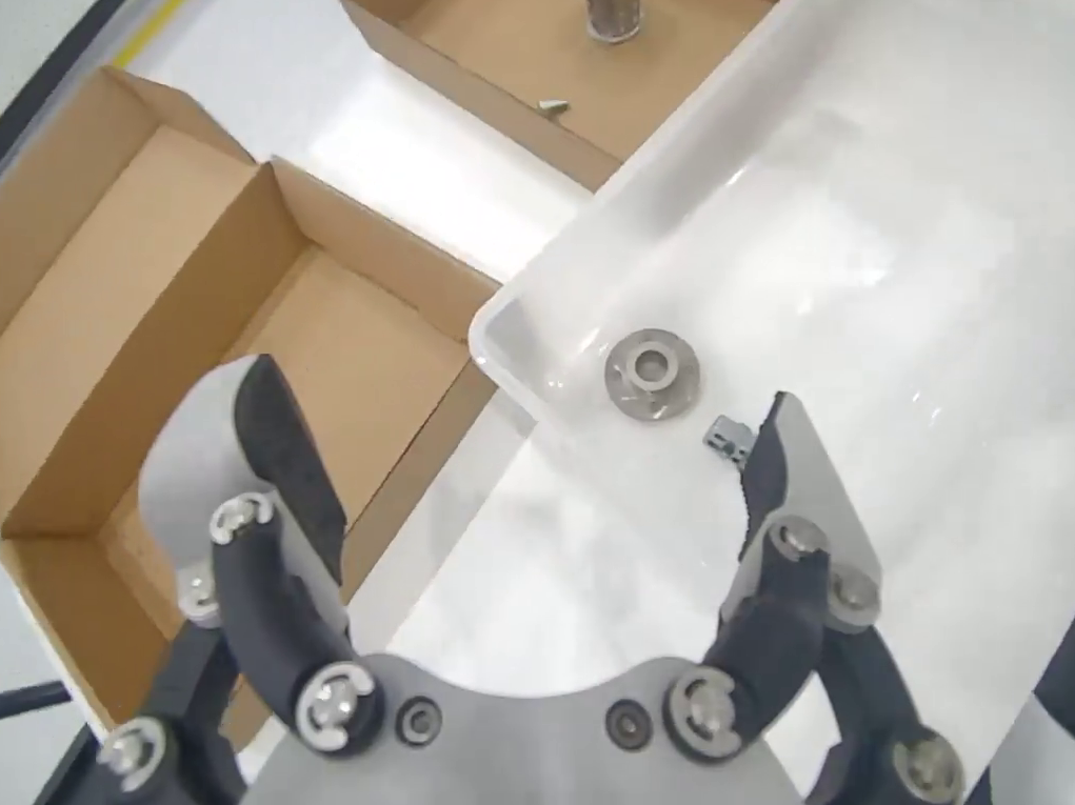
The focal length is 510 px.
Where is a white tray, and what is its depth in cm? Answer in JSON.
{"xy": [889, 183], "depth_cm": 30.2}
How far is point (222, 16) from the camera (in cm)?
130.1
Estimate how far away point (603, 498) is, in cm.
29.4
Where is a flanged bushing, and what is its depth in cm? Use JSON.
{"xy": [654, 371], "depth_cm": 30.0}
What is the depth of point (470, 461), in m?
0.32
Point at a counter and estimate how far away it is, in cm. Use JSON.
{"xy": [426, 183], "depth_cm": 37.7}
